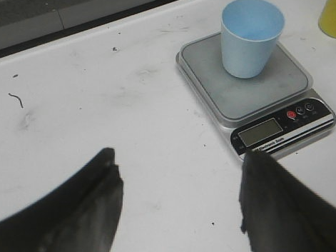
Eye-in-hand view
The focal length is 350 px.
Q: Measure how far the scale at pixel (262, 98) and the point at (164, 6) are from each other.
(1) 13.2 cm
(2) 26.2 cm
(3) 6.6 cm
A: (2)
Q: distance from the point at (135, 133) to the point at (247, 21)?
(1) 36.6 cm
(2) 20.3 cm
A: (2)
Q: Can you measure the point at (257, 203) to the point at (185, 143)?
(1) 56.9 cm
(2) 34.4 cm
A: (2)
